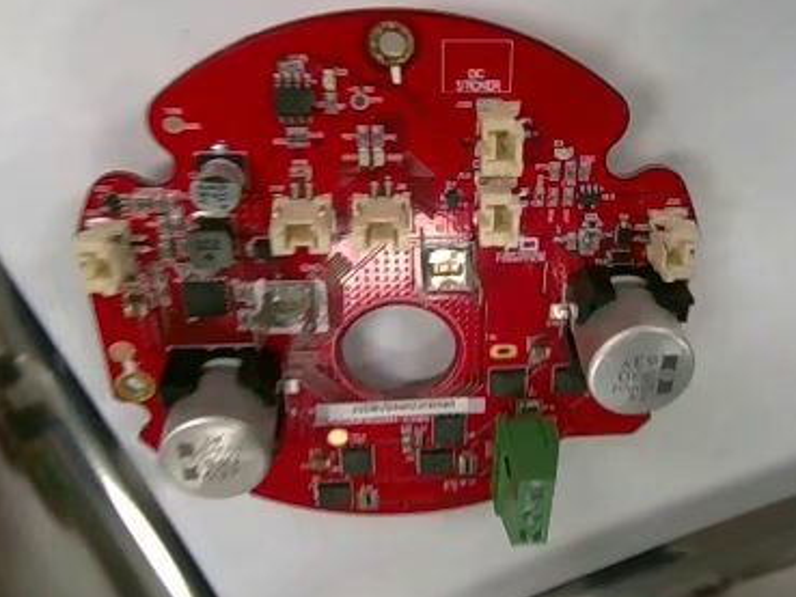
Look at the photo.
the round red circuit board seen at [393, 268] distance to camera - 128 millimetres
the round red circuit board seen at [393, 268] grip opening - 90 millimetres
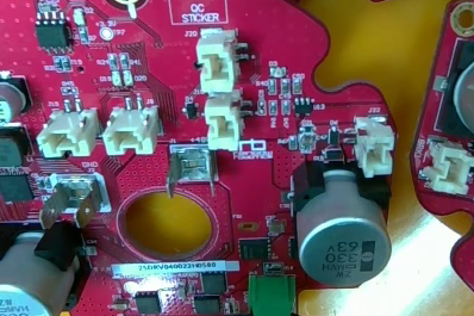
the round red circuit board seen at [179, 134] distance to camera - 87 millimetres
the tall silver can seen at [344, 242] grip opening - 15 millimetres
